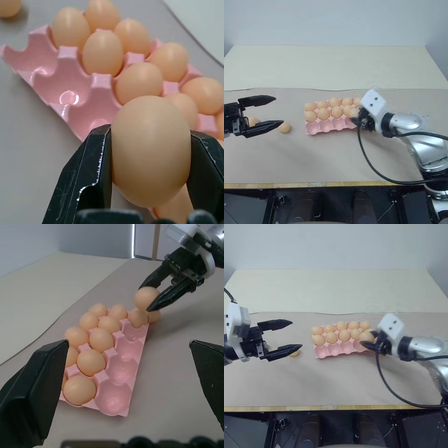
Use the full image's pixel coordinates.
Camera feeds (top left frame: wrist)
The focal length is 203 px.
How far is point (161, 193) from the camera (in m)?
0.08
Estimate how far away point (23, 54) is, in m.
0.20
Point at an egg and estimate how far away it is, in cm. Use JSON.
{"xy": [151, 150], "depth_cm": 7.9}
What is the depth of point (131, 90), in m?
0.17
